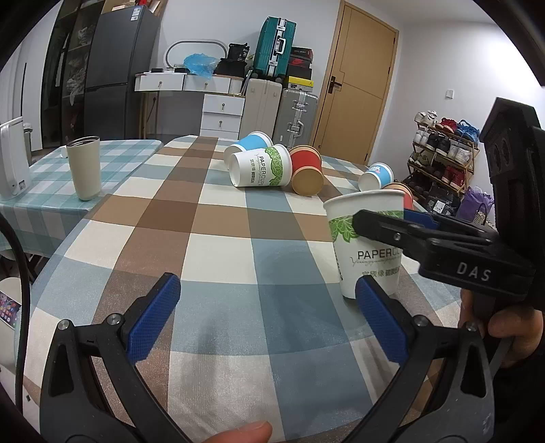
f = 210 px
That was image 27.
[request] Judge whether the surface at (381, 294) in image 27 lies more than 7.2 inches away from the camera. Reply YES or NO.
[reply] NO
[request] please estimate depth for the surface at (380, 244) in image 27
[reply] 5.7 inches
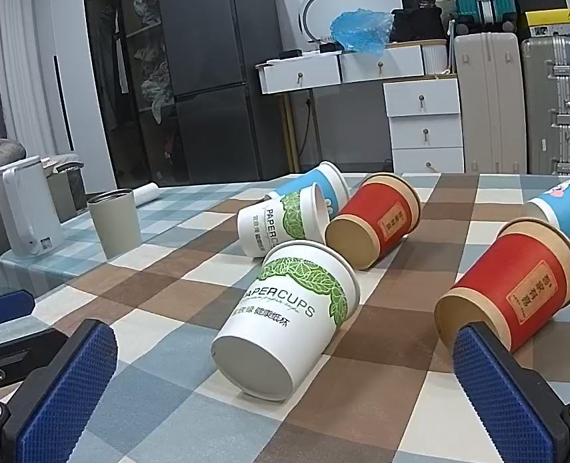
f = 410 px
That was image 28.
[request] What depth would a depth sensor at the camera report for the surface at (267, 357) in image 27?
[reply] 5.1 inches
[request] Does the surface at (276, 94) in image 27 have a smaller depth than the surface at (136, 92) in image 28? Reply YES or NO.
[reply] YES
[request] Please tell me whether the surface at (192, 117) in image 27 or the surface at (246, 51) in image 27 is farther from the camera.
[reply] the surface at (192, 117) in image 27
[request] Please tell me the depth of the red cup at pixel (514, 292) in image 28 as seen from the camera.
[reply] 8.3 inches
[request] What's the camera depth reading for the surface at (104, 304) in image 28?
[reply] 15.5 inches
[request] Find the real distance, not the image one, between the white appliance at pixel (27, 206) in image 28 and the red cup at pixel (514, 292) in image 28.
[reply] 39.9 inches
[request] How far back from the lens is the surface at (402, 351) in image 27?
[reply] 2.2 inches
